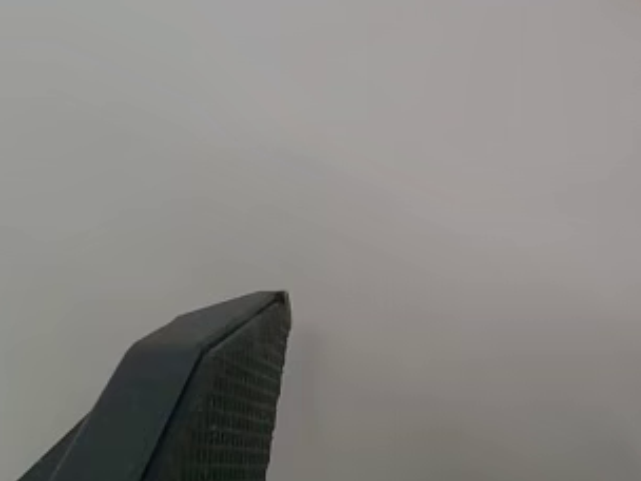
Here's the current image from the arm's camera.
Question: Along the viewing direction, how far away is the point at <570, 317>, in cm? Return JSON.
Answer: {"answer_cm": 12.0}

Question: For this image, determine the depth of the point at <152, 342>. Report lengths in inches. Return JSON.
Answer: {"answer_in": 3.3}

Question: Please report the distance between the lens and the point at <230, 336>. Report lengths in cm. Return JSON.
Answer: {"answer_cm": 8.4}

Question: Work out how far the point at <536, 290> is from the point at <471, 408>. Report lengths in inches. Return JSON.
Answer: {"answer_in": 1.0}

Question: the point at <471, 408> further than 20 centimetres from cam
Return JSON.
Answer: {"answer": false}

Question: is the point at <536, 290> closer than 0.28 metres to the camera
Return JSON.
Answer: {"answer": true}

